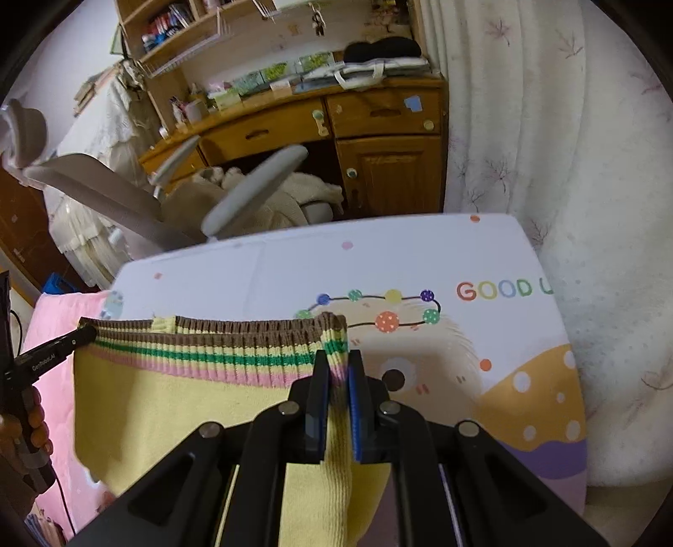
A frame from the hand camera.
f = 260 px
Out of point (247, 210) and the sweater located at (189, 396), the one further from the camera is point (247, 210).
Out of point (367, 157) and the cartoon-printed white bedsheet located at (295, 261), the one further from the camera is point (367, 157).
Out of point (317, 185) and point (277, 245), the one further from the camera is point (317, 185).
